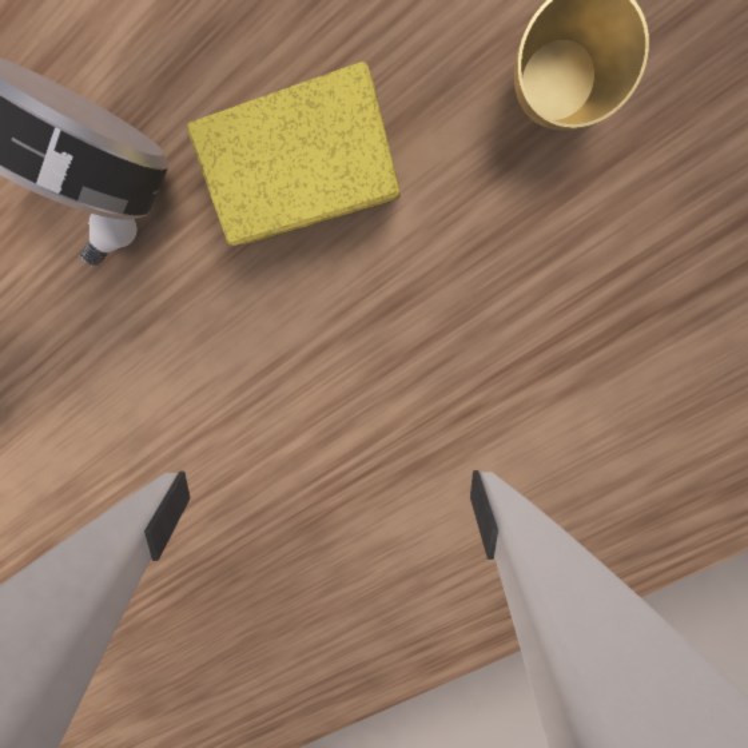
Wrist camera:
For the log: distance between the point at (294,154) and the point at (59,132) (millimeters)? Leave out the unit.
96
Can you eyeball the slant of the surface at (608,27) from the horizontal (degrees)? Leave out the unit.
77
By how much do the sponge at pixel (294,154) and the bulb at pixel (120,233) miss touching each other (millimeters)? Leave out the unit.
60
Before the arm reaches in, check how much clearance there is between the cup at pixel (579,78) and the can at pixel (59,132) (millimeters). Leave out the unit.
172
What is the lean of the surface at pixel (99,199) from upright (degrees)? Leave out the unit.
32
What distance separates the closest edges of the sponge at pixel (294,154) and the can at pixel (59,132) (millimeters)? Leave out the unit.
19
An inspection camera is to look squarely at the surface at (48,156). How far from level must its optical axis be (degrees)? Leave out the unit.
61
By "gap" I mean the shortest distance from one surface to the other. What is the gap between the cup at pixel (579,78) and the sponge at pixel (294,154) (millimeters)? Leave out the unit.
62
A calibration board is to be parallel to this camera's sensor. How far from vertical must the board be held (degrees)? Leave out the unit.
71
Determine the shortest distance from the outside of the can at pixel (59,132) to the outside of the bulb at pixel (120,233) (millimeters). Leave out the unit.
6
